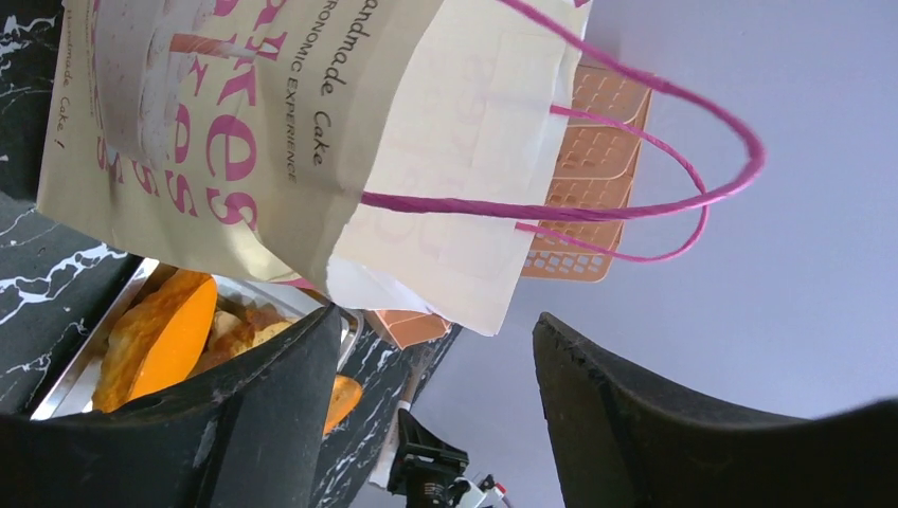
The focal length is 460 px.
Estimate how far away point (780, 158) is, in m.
0.517
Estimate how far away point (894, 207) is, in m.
0.489
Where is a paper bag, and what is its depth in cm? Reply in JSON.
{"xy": [248, 110], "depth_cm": 16.0}
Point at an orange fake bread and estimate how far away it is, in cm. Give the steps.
Position in the image: (160, 332)
Opposite edges: (114, 329), (198, 357)
Span in the image = √((198 - 114)² + (357 - 329)²) = 89 px
True span ≈ 6.6 cm
Depth = focal length · true span / span in the image = 460 · 6.6 / 89 = 34.1 cm
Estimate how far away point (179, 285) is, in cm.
36.1
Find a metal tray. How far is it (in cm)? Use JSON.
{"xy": [67, 401], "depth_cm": 33.7}
